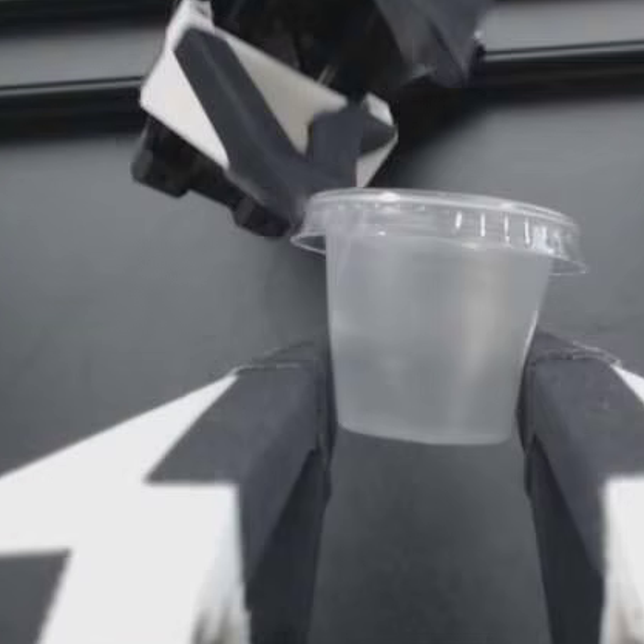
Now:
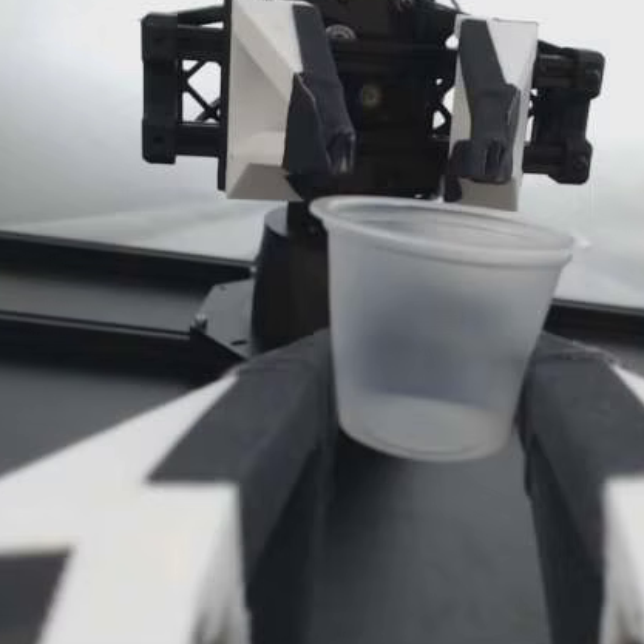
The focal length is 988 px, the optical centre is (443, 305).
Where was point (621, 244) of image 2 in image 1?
out of view
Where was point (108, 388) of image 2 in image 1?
[80, 154]
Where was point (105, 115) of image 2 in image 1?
out of view
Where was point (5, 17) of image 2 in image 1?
out of view
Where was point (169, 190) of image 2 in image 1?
out of view
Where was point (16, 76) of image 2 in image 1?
out of view
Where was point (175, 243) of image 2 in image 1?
out of view
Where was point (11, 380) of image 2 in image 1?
out of view
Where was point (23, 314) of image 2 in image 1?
out of view
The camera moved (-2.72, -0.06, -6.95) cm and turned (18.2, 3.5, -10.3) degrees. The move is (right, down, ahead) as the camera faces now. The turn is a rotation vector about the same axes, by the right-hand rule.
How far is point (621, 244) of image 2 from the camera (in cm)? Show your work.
Same point in image 1: out of view, so can't triangulate
Estimated depth ≈ 91.9 cm
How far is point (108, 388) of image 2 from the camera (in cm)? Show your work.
Same point in image 1: (80, 154)
Lens distortion: small
With the camera's turn undone = (80, 154) rotated by (-18.2, -3.5, 10.3) degrees = (18, 399)
Disparity in x = 18 − 108 = -90 px
Pixels from centre = 18 − 443 = -425 px
Depth = (focal length × move right − pixels from centre × move ahead) ÷ disparity = (988 × (-2.72) − (-425) × (-6.95)) ÷ (-90) = (-2687.36 − 2953.75) ÷ (-90) = -5641.11 ÷ (-90) = 62.7 cm
